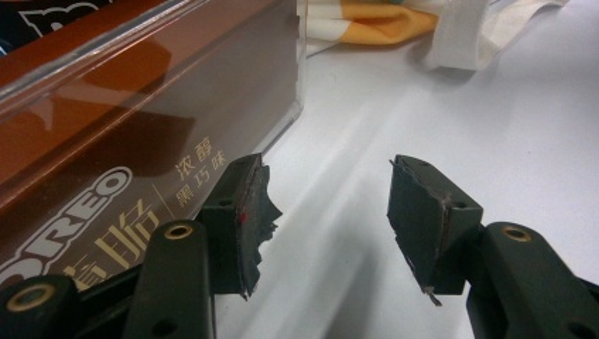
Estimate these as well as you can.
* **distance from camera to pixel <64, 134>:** 0.062 metres.
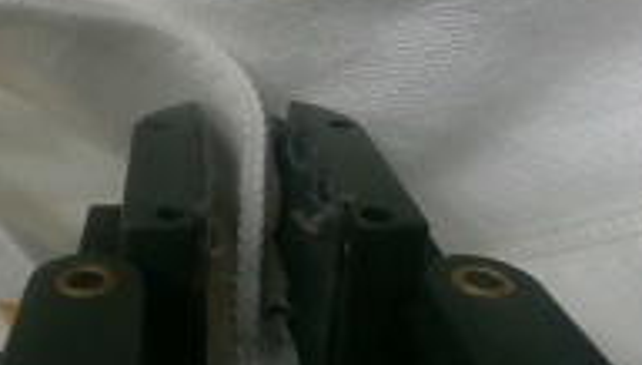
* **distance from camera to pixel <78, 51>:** 0.084 metres.
